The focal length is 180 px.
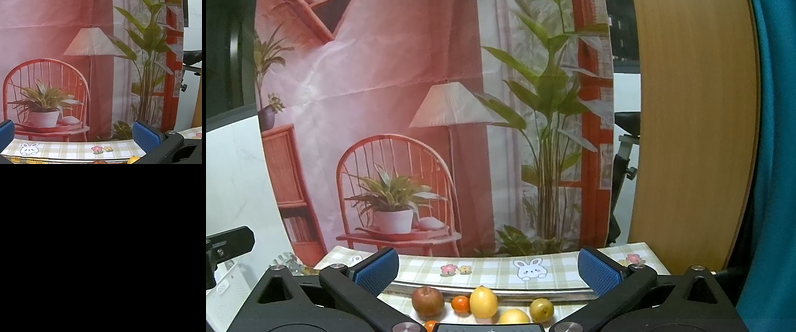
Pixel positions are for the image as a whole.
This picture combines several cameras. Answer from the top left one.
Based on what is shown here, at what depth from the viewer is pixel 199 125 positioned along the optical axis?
0.755m

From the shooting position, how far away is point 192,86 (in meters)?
1.173

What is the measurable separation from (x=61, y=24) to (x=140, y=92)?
46.2cm

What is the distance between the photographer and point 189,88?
117.4 centimetres

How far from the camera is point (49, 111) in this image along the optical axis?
30.72 inches

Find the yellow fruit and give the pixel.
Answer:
[133,161]

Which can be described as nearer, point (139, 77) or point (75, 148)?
point (75, 148)

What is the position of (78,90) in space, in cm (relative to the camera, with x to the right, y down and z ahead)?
(-9.5, 3.5, 78.4)

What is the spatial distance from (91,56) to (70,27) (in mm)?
150

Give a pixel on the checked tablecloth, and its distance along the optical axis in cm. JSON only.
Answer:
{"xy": [66, 150], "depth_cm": 61.2}

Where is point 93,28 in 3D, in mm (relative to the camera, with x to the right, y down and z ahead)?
(-25, -221, 729)

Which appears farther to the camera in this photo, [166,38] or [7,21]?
[166,38]

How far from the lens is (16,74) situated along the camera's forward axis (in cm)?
70.7

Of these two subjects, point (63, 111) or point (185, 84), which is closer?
point (63, 111)

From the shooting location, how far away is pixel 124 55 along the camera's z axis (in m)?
0.785

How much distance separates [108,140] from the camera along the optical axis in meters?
0.877

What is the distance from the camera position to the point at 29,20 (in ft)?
2.182

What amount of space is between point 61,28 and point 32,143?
0.471 metres

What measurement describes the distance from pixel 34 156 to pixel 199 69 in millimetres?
992
